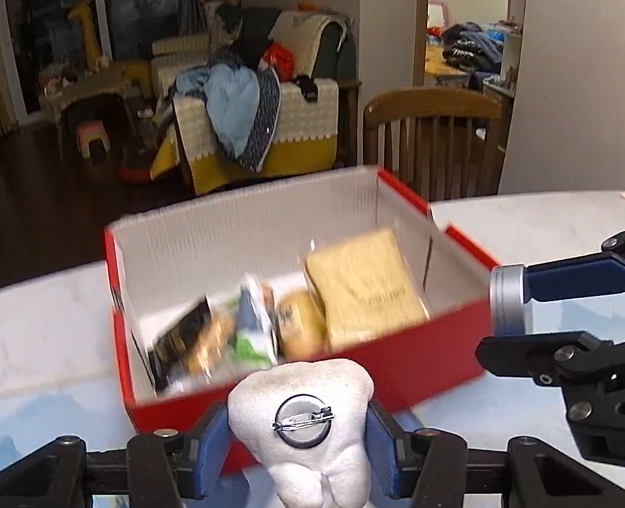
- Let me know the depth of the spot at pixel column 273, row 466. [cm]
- 13 centimetres
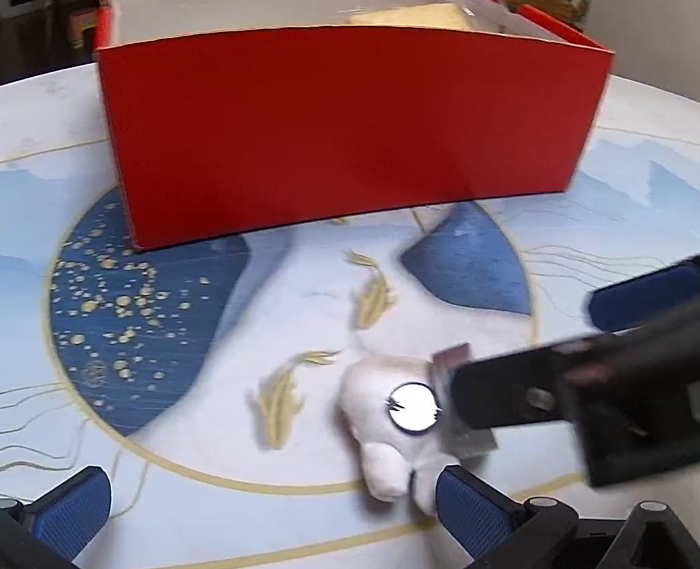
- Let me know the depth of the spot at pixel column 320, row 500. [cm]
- 16 centimetres
